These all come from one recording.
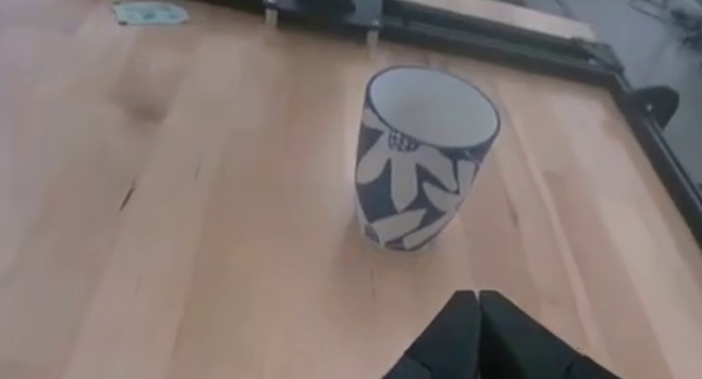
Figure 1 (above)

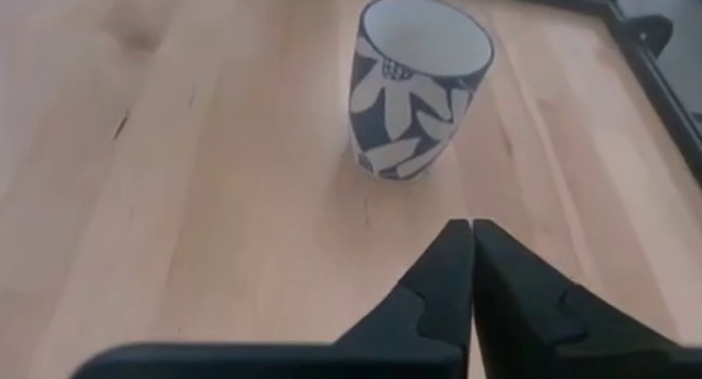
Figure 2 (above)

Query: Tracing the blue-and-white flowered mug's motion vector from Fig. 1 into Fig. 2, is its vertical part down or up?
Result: up
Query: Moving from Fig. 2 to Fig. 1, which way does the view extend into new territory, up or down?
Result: up
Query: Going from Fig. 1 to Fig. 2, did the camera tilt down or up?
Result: down
